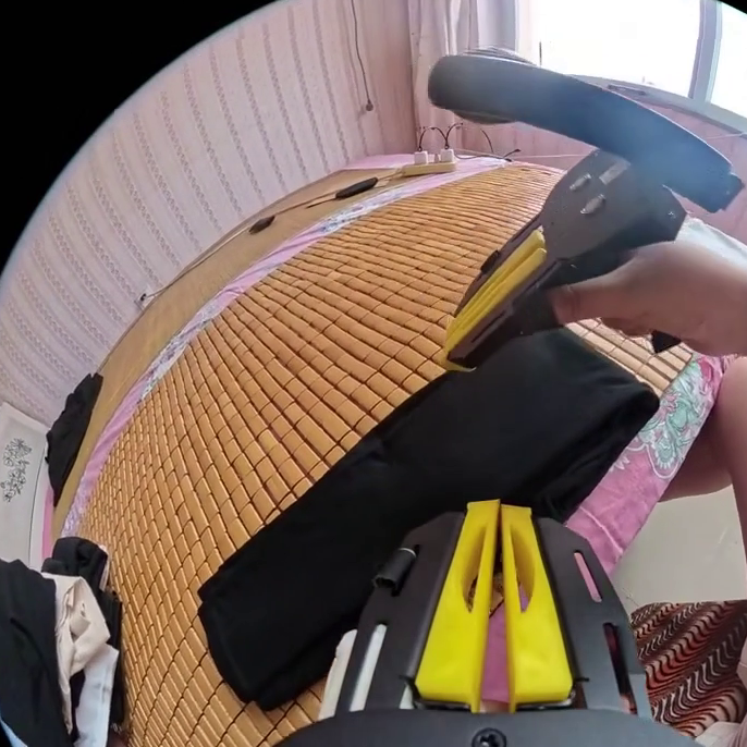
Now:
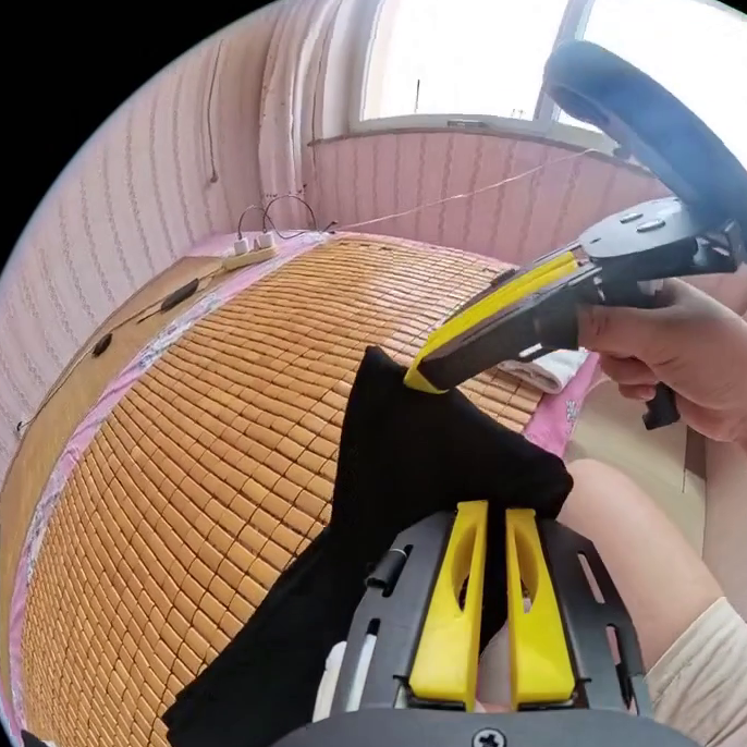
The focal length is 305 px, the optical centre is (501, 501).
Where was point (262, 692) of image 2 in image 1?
[482, 440]
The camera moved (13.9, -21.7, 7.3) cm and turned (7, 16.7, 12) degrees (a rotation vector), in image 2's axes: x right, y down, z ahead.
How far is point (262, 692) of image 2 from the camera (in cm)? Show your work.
Same point in image 1: (482, 440)
Lens distortion: too large to triangulate
Estimated depth ≈ 23.0 cm
